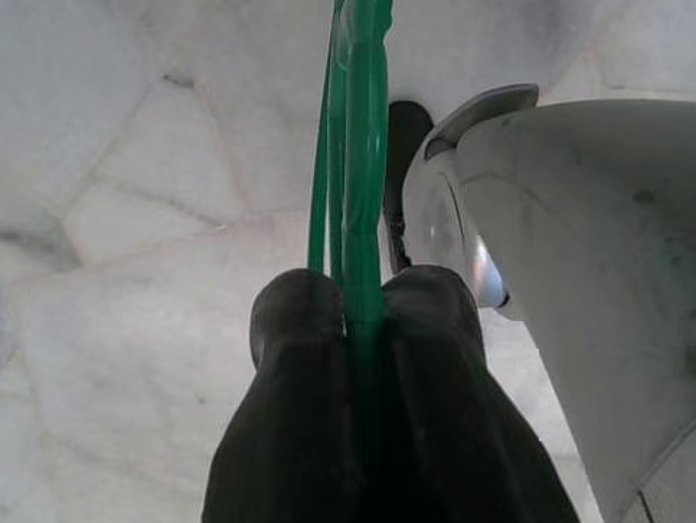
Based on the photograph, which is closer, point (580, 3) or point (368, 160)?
point (368, 160)

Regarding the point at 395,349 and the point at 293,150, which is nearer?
the point at 395,349

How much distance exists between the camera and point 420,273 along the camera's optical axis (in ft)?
0.309

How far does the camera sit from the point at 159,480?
68.5cm

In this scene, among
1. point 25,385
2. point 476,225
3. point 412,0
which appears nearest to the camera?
point 476,225

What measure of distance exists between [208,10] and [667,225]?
0.523m

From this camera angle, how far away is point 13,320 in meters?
0.629

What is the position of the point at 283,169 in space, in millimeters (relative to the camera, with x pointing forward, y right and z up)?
(594, -67, 94)

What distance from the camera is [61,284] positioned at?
621 millimetres

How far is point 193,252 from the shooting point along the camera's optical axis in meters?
0.619

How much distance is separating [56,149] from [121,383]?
0.272m

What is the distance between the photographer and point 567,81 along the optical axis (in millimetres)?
580

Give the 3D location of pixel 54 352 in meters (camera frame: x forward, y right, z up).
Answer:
(0.640, -0.339, -0.105)

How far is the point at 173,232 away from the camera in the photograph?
61.2cm

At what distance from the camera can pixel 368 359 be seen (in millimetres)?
73

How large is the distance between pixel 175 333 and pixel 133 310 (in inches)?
2.09

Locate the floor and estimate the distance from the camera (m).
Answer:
(49,150), 0.586 m

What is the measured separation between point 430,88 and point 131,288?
1.245 feet
